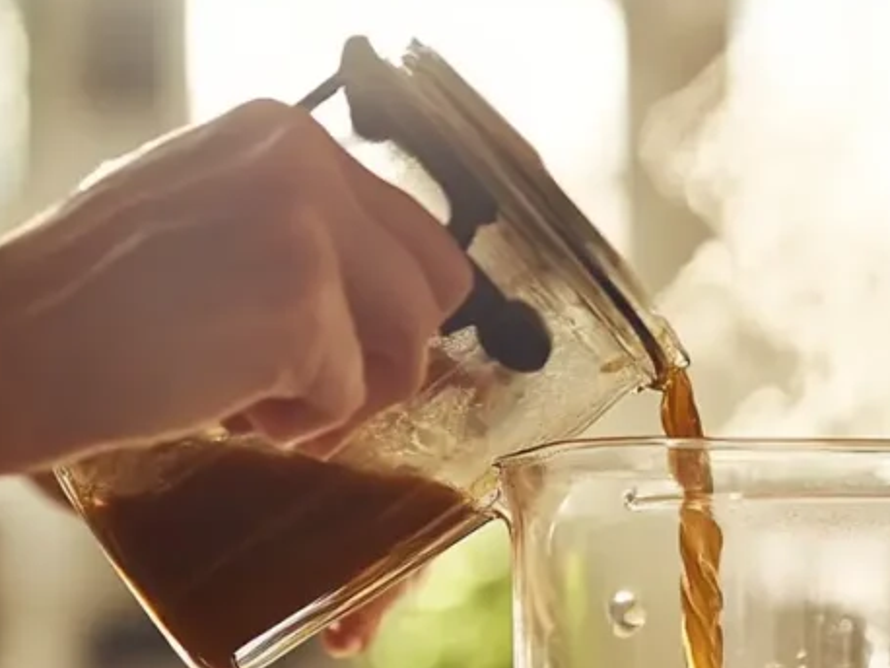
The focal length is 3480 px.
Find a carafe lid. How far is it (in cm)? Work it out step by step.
Position in the image: (488, 197)
Edges: (350, 41), (655, 375)
Apparent size = sqrt((655 - 350)^2 + (375 - 41)^2) = 452 px
Real size ≈ 9.7 cm
Depth = focal length * real size / apparent size = 3480 * 9.7 / 452 = 74.7 cm
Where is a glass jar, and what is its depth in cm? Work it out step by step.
Position in the image: (422, 457)
Edges: (177, 647), (558, 189)
Apparent size = sqrt((558 - 177)^2 + (647 - 189)^2) = 596 px
Real size ≈ 13.3 cm
Depth = focal length * real size / apparent size = 3480 * 13.3 / 596 = 77.7 cm
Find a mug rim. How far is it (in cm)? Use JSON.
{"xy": [774, 449], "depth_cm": 72.1}
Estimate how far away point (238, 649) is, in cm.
78.6
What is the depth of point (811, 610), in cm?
73.5
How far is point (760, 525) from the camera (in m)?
0.727
